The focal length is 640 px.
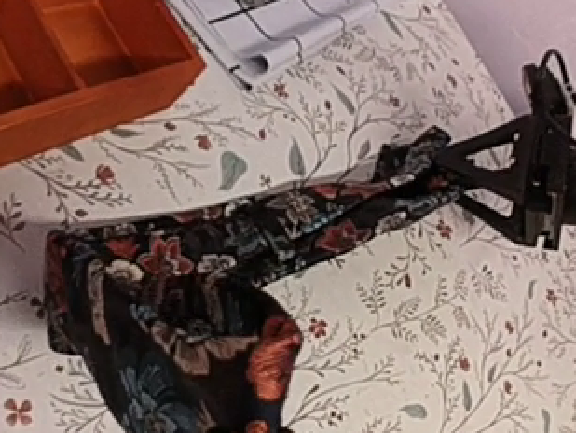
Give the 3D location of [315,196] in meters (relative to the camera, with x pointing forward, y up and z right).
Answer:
(0.418, 0.013, 0.018)

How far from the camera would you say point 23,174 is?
314mm

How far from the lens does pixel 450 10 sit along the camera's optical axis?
79.7cm

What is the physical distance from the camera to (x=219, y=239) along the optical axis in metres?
0.34

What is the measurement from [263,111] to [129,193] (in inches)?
5.42

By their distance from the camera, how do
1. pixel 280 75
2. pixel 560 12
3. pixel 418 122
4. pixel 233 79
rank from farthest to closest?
pixel 560 12 > pixel 418 122 > pixel 280 75 > pixel 233 79

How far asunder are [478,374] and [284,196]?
21.5 cm

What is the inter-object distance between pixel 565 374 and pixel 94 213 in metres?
0.45

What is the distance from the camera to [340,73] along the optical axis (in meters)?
0.53

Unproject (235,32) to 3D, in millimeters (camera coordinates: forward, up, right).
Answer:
(463, 138, -39)

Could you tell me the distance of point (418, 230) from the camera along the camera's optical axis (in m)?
0.50

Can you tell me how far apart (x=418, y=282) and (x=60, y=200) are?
0.27 m

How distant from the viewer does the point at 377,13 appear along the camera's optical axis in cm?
62.0

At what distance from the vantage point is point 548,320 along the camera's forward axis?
1.880 ft

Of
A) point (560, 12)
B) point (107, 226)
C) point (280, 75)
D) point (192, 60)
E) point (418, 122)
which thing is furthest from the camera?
point (560, 12)

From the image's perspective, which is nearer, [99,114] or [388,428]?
[99,114]

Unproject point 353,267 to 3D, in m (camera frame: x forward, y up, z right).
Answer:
(0.439, -0.036, 0.045)

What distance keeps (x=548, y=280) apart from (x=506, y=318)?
4.29 inches

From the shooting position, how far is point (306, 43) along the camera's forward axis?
48.4 centimetres

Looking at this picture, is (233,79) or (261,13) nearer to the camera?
(233,79)

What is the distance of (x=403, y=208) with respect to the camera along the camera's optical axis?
46.1cm

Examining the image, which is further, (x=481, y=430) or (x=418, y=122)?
(x=418, y=122)

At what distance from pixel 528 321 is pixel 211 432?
512 millimetres
